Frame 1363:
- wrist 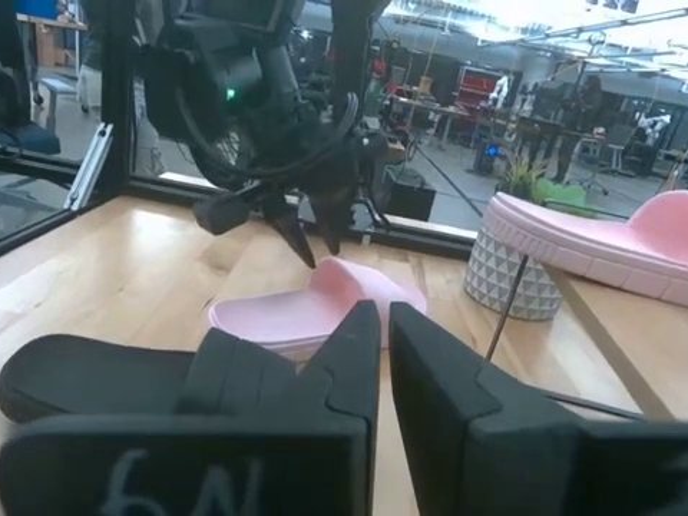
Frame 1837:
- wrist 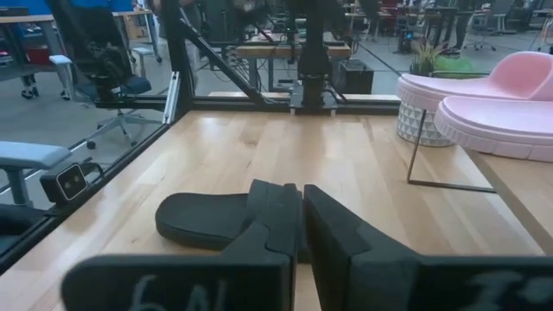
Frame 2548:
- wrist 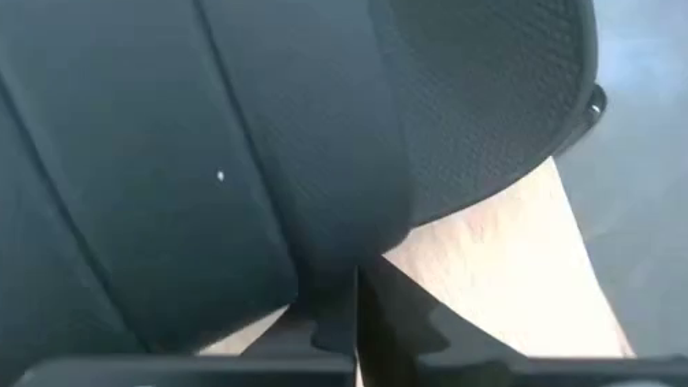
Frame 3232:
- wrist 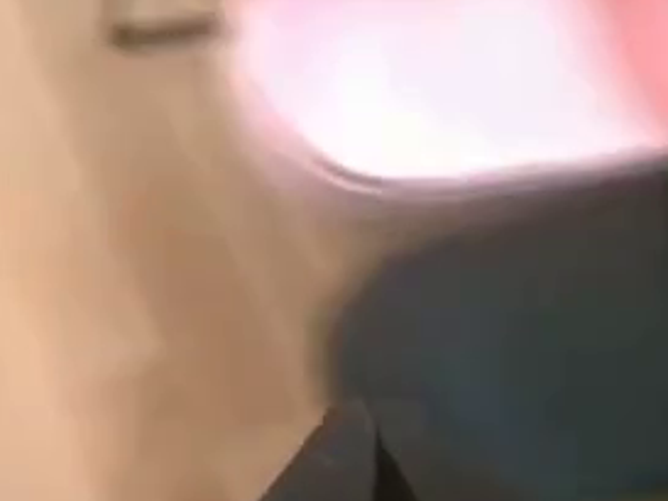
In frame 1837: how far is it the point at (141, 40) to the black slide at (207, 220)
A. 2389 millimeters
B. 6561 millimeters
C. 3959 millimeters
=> C
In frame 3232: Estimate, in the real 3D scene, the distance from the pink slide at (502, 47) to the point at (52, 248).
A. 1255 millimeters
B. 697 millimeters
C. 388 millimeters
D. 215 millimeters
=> D
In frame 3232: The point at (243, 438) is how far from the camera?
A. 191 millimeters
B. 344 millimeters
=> B
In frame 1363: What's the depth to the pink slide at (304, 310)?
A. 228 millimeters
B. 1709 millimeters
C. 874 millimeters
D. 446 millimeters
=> D
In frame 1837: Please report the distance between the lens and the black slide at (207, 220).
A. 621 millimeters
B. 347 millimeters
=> B
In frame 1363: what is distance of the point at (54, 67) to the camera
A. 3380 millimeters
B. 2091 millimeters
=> A
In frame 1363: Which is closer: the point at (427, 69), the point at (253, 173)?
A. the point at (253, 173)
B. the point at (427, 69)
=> A
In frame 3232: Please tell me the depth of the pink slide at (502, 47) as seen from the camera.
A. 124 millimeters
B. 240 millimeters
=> B
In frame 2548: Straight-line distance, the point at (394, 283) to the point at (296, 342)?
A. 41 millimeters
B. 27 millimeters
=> B
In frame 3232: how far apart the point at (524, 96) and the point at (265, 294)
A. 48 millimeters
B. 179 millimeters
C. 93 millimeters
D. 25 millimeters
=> B
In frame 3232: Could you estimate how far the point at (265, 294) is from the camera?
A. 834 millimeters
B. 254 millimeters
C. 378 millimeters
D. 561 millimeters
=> C
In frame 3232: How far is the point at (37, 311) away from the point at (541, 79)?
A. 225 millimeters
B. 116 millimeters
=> A
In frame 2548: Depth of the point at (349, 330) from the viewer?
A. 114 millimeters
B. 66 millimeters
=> B
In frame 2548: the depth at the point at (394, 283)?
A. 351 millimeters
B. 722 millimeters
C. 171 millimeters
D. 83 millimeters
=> D
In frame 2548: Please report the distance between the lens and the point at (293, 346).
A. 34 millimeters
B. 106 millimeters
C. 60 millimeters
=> C
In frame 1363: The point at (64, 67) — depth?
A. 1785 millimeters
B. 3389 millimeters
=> B
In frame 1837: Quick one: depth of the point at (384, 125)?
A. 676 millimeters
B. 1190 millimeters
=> A
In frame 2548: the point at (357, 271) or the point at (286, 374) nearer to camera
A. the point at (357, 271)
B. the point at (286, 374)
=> B
